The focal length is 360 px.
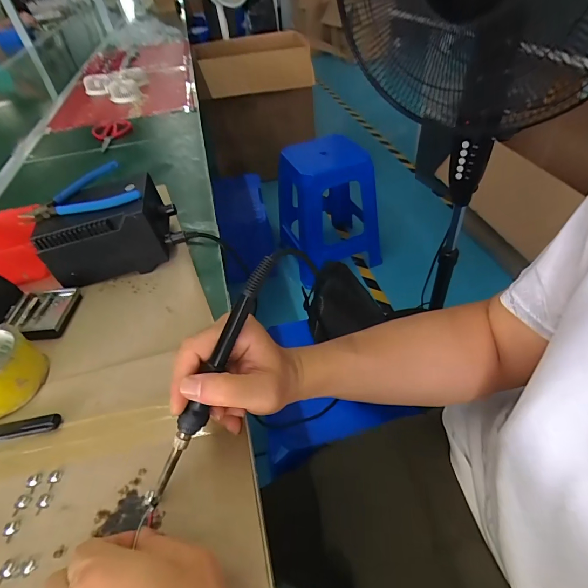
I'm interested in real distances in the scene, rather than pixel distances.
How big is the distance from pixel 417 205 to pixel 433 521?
1542 millimetres

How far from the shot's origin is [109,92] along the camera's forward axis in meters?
1.06

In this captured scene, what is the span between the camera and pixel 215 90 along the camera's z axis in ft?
7.08

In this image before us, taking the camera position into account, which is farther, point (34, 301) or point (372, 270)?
point (372, 270)

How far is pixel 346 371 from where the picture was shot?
33.8 cm

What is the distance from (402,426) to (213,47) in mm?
2144

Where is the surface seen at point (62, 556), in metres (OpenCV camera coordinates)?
(-0.167, 0.189, 0.261)

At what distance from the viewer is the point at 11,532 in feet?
0.90

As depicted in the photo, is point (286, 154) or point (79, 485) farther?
point (286, 154)

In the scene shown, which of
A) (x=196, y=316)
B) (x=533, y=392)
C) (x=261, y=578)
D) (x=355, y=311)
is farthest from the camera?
(x=355, y=311)

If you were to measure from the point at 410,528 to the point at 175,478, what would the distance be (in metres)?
0.26

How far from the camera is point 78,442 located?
0.32 meters

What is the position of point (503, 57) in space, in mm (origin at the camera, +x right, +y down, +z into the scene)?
(291, -328, 504)

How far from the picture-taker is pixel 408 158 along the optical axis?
232.9 centimetres

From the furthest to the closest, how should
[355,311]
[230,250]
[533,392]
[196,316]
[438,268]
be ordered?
1. [438,268]
2. [355,311]
3. [230,250]
4. [196,316]
5. [533,392]

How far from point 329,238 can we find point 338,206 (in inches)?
8.06

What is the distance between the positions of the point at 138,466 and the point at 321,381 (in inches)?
6.66

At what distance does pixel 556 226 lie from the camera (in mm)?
1280

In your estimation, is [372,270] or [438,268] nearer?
[438,268]

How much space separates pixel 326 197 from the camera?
5.720 ft

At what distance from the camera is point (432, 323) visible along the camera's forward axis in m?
0.38

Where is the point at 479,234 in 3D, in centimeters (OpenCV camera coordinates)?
(67.6, -21.8, 132.3)

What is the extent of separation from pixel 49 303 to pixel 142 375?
0.18 m
